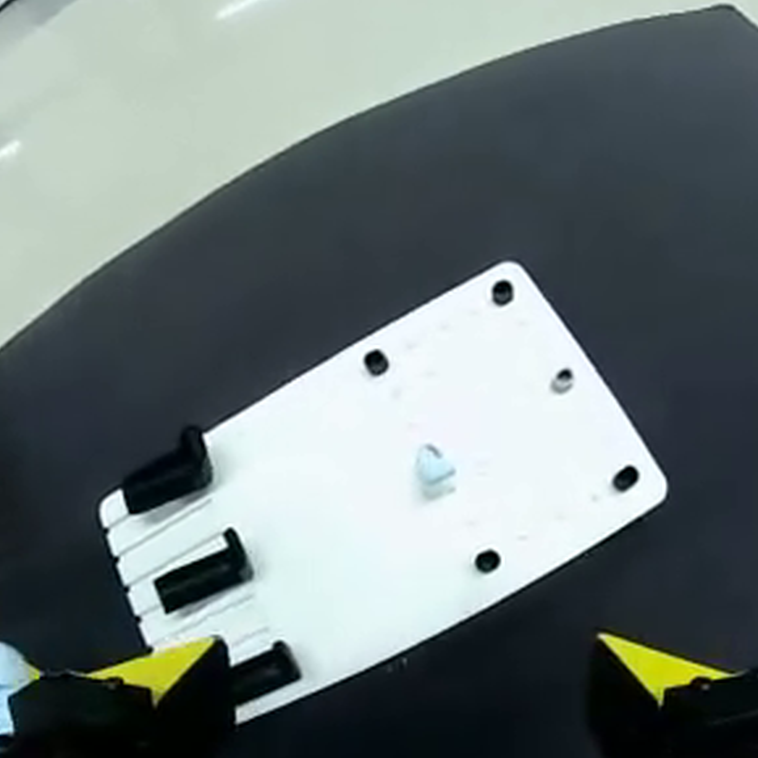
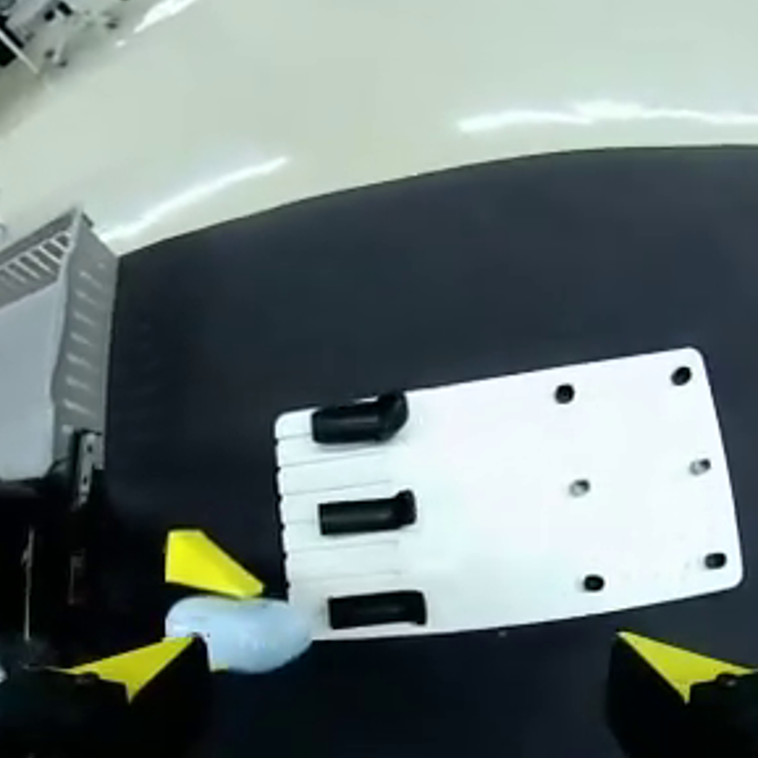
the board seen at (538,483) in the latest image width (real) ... 15.8 centimeters
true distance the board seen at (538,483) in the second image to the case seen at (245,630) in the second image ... 21.3 centimeters
